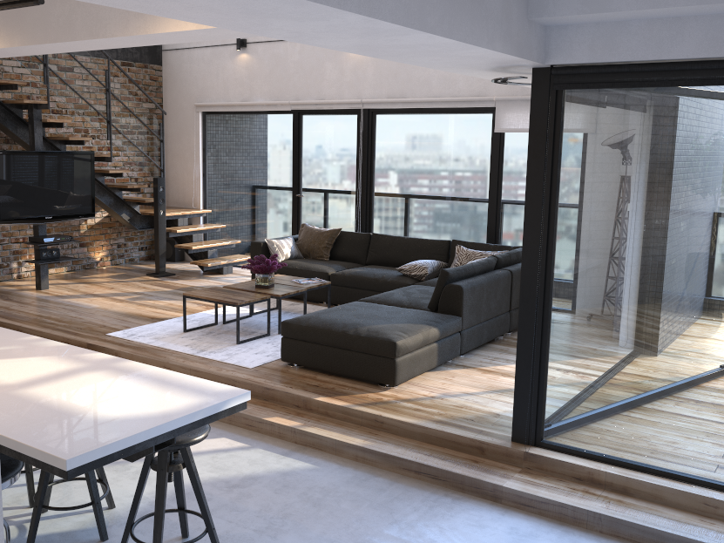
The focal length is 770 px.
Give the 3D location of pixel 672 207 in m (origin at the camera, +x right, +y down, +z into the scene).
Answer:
(1.51, -0.31, 3.81)

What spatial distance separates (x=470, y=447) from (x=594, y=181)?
1.63 metres

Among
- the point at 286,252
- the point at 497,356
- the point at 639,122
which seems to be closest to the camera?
the point at 639,122

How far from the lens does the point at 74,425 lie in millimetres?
2516

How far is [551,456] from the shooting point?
4198 millimetres

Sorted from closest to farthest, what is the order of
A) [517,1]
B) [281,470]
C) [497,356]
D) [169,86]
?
[517,1], [281,470], [497,356], [169,86]

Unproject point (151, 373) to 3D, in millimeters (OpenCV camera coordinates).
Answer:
(-855, 413, 3108)

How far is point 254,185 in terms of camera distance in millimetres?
9944

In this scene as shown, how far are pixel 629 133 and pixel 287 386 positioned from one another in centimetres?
273

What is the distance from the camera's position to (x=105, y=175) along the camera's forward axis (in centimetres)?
922

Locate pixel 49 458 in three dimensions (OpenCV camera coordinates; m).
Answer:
(-0.94, 0.56, 2.29)

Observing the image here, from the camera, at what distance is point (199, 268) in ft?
32.3

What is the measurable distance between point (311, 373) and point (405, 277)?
2.22m

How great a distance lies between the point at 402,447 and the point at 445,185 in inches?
176

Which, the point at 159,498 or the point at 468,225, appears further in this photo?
the point at 468,225

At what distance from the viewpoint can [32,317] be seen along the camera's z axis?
279 inches

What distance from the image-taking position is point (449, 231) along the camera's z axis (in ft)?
28.0

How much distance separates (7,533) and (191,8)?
212 centimetres

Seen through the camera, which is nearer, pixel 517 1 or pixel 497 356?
pixel 517 1

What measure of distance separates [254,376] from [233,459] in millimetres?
1008

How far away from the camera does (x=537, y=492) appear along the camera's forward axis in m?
3.99

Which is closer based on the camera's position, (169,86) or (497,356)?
(497,356)

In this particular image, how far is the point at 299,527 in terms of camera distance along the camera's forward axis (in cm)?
374
